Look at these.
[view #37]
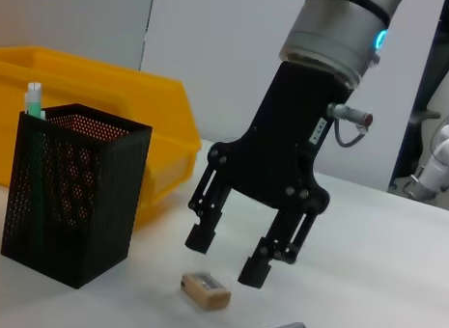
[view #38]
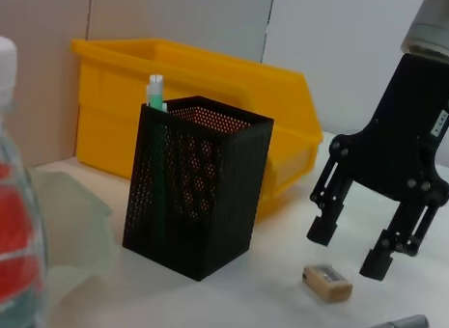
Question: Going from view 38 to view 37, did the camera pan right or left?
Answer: right

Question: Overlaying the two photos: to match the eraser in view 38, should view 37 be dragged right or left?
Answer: right

